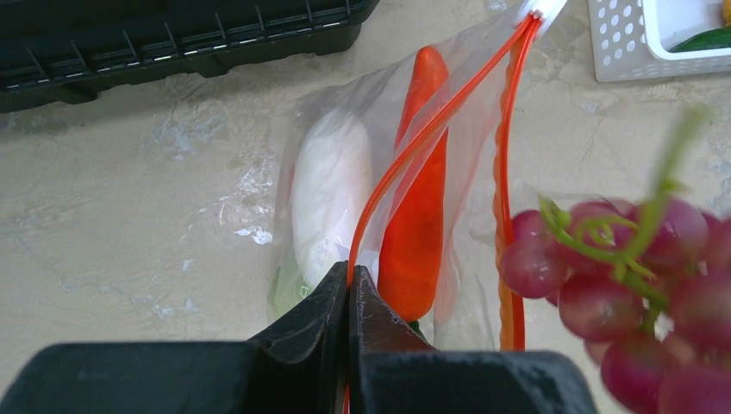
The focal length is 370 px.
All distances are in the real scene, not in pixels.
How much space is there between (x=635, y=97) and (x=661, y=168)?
7.6 cm

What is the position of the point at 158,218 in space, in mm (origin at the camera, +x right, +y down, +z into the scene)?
(-195, 9, 339)

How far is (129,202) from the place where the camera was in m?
0.337

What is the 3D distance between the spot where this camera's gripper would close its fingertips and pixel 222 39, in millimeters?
180

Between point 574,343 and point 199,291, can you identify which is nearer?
point 199,291

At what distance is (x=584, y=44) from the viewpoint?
0.364m

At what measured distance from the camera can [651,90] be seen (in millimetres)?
370

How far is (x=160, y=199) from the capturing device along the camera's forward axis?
1.113ft

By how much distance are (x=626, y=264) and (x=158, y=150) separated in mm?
364

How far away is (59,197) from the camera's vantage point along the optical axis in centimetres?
33.3

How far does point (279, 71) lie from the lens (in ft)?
1.133

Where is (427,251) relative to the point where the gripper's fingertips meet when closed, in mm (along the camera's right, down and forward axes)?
(41, 1, 71)

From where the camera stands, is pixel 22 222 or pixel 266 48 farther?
pixel 22 222

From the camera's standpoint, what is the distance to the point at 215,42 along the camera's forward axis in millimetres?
235

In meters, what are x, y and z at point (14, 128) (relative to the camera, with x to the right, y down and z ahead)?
(-0.319, -0.071, 0.330)

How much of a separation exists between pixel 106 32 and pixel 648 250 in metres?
0.283

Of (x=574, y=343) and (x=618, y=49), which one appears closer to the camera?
(x=618, y=49)

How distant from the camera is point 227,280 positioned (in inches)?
13.57

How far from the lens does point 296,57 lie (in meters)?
0.346

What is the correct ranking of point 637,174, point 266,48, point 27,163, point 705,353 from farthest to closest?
1. point 637,174
2. point 27,163
3. point 266,48
4. point 705,353

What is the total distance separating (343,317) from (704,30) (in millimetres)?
480

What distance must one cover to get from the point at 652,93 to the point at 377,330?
0.428m

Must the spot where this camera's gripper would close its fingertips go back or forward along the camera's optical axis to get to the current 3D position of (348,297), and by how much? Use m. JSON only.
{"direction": "back", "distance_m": 0.040}

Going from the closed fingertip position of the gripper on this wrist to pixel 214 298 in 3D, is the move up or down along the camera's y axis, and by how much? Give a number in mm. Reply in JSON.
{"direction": "down", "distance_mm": 59}

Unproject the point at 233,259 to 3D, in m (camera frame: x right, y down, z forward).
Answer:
(-0.127, 0.047, 0.345)

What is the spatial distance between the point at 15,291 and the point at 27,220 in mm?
64

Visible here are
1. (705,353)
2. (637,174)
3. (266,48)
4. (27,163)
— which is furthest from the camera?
(637,174)
